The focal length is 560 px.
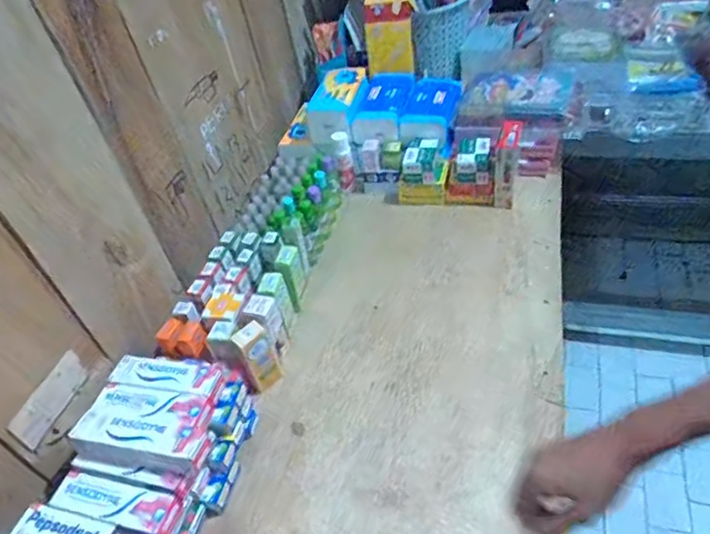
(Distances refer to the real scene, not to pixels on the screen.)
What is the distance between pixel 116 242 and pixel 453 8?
95.8cm

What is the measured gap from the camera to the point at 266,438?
80.5 centimetres

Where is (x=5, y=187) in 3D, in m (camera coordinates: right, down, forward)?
(-0.424, -0.097, 0.678)

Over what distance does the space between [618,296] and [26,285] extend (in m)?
1.880

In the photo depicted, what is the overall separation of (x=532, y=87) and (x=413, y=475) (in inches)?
33.13

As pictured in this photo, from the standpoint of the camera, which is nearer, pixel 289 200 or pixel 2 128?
pixel 2 128

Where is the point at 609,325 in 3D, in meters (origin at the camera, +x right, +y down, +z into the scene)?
(0.773, 0.175, 1.724)

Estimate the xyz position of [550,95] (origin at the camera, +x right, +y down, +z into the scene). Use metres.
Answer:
(0.409, -0.359, 1.173)

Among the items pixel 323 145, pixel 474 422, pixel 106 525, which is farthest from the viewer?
pixel 323 145

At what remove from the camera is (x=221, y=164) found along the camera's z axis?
1.125 metres

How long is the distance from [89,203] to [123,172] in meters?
0.086

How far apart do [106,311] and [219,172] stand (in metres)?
0.393

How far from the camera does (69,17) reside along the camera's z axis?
0.751 meters

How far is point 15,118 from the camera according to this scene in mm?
676

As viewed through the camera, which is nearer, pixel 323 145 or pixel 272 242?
pixel 272 242

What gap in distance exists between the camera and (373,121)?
1.145 metres

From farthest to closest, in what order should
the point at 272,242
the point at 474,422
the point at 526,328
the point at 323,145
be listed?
1. the point at 323,145
2. the point at 272,242
3. the point at 526,328
4. the point at 474,422

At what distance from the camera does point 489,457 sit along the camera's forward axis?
30.26 inches

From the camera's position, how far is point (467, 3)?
1342 mm

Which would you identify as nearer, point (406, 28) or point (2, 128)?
point (2, 128)

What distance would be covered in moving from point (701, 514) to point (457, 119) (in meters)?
1.131

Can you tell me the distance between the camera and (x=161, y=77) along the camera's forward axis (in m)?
0.954

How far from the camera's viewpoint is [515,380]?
0.837 meters
